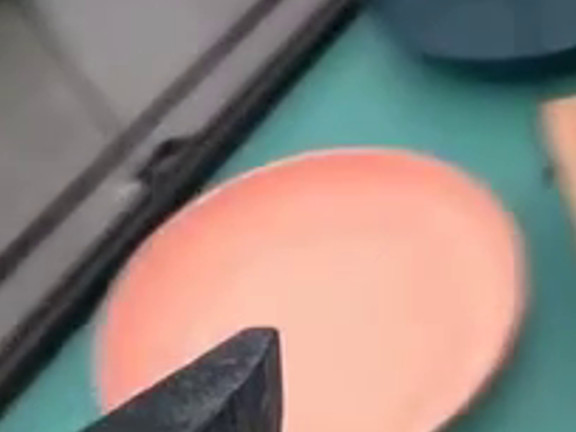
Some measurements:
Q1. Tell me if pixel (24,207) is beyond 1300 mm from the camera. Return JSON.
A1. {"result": true}

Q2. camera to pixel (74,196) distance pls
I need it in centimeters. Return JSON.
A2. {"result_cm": 196.8}

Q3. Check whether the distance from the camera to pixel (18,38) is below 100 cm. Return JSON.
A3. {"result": false}

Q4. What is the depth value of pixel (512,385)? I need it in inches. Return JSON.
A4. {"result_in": 14.8}

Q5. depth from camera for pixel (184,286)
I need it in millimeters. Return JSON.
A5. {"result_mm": 459}

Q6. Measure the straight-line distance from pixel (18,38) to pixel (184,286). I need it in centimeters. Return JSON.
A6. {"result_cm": 225.2}

